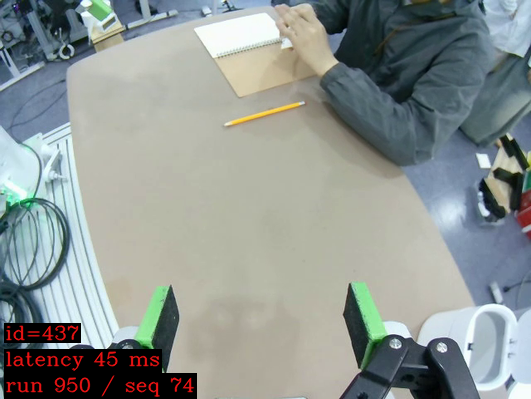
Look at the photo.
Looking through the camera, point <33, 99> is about one hundred fifty-three centimetres away.
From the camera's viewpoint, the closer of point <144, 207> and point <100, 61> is point <144, 207>.
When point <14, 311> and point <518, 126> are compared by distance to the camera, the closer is point <14, 311>.
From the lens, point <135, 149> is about fifty-three centimetres away.
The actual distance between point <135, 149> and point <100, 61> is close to thirty-one centimetres.
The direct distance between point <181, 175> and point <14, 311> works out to fifty-two centimetres.
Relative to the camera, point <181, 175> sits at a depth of fifty-two centimetres.
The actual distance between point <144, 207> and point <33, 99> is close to one hundred eighty-eight centimetres.
